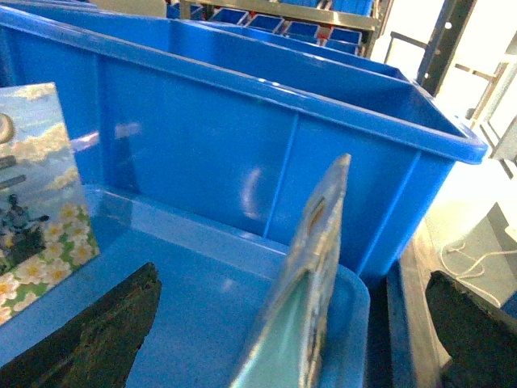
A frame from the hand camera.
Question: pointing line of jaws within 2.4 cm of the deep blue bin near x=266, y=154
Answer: no

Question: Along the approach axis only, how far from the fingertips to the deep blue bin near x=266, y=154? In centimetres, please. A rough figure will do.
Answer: 19 cm

